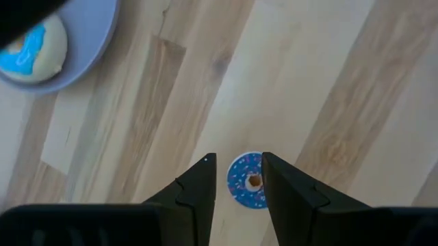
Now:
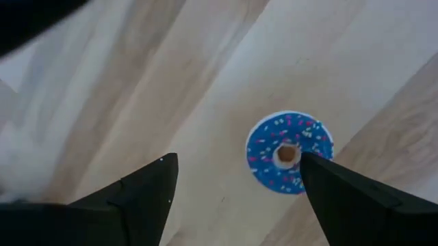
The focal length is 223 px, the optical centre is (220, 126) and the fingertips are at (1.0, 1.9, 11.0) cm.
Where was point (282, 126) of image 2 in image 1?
[244, 163]
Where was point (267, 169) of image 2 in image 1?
[242, 194]
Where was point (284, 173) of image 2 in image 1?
[255, 194]
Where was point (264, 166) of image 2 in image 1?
[240, 192]
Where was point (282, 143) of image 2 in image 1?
[249, 174]
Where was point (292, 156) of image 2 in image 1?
[258, 181]
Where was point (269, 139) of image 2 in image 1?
[238, 173]
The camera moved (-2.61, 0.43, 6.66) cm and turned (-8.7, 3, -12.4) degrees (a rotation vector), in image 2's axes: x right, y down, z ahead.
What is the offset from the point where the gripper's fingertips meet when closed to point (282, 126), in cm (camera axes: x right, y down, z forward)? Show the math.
Same point in image 1: (244, 163)
Lens distortion: small
Without the rotation = (244, 163) rotated by (8.7, -3, 12.4) degrees = (227, 132)
Disparity in x = 227 - 282 = -55 px
Pixels from centre = 227 - 220 = 7 px
Depth = (focal length * move right - pixels from centre * move ahead) / disparity = (223 * (-2.61) - 7 * 6.66) / (-55) = (-582.03 - 46.62) / (-55) = -628.65 / (-55) = 11.4 cm
Right of the camera = (x - centre x) * depth / focal length = (282 - 220) * 11.4 / 223 = 3.2 cm
Down from the camera = (y - centre y) * depth / focal length = (126 - 126) * 11.4 / 223 = 0.0 cm
Offset = (right, down, depth) - fingertips = (3.2, 0.0, 11.4) - (1.0, 1.9, 11.0) = (2.2, -1.9, 0.4) cm
Would the fingertips close on that exact spot? maybe
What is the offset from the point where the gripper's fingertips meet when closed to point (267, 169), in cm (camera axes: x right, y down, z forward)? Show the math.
Same point in image 1: (242, 194)
Lens distortion: small
Without the rotation = (242, 194) rotated by (8.7, -3, 12.4) degrees = (219, 160)
Disparity in x = 219 - 267 = -48 px
Pixels from centre = 219 - 220 = -1 px
Depth = (focal length * move right - pixels from centre * move ahead) / disparity = (223 * (-2.61) - (-1) * 6.66) / (-48) = (-582.03 - (-6.66)) / (-48) = -575.37 / (-48) = 12.0 cm
Right of the camera = (x - centre x) * depth / focal length = (267 - 220) * 12.0 / 223 = 2.5 cm
Down from the camera = (y - centre y) * depth / focal length = (169 - 126) * 12.0 / 223 = 2.3 cm
Offset = (right, down, depth) - fingertips = (2.5, 2.3, 12.0) - (1.0, 1.9, 11.0) = (1.5, 0.4, 1.0) cm
Would the fingertips close on that exact spot? maybe
